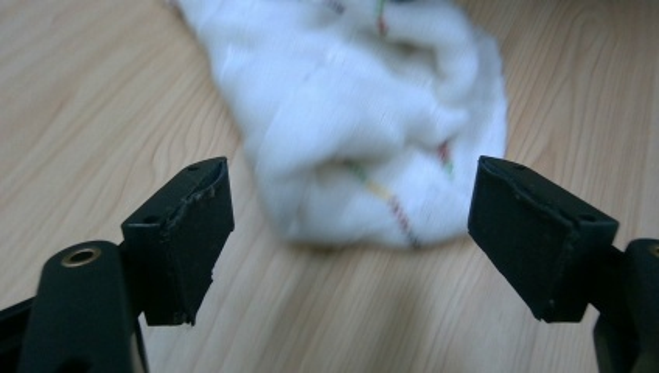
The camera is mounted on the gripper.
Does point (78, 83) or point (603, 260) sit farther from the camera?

Point (78, 83).

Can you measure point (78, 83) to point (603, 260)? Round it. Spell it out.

Twenty-four centimetres.

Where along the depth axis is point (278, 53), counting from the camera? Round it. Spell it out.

Fifteen centimetres.

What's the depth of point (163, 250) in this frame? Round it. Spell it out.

Seven centimetres.

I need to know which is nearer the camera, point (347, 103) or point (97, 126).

Point (347, 103).

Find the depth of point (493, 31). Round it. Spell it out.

Twenty centimetres.

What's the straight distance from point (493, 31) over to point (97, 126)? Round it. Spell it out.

Twenty-three centimetres.

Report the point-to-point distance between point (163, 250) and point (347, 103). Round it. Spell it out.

Nine centimetres.

